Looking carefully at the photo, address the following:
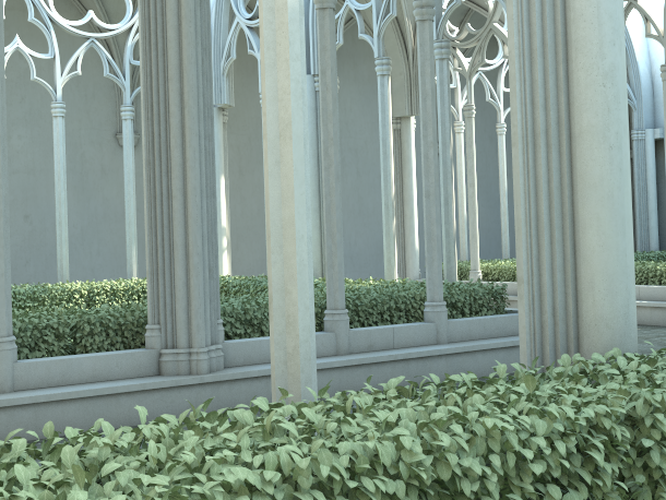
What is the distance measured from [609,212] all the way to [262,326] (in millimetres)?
5427

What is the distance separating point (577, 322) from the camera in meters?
4.76

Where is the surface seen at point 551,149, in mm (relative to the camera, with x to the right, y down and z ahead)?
(1063, -492, 4732)

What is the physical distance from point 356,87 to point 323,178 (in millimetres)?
16129

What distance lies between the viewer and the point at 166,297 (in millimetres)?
8566

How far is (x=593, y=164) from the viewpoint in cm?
466

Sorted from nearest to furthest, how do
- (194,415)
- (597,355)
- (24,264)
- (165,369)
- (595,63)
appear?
(194,415)
(597,355)
(595,63)
(165,369)
(24,264)

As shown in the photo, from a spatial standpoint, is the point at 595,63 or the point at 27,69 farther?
the point at 27,69

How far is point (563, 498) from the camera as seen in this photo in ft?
10.9

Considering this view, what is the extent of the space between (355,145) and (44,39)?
8454mm

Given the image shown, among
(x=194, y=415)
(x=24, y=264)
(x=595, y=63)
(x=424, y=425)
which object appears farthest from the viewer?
(x=24, y=264)

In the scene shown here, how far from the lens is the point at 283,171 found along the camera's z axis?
3966mm

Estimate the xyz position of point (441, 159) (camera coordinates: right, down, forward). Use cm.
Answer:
(142, -118, 1267)

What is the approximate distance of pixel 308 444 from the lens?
2876 mm

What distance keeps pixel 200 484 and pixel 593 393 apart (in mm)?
1819

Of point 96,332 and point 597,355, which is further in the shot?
point 96,332

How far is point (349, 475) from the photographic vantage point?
299 cm

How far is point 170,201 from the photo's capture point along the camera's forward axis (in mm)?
8564

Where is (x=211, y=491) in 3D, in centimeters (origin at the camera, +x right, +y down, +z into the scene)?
(-33, 65, 260)

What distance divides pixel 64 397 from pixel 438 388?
458 cm

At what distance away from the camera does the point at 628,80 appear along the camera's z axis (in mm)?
25470

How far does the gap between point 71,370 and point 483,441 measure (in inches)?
222

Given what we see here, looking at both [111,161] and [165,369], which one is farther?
[111,161]
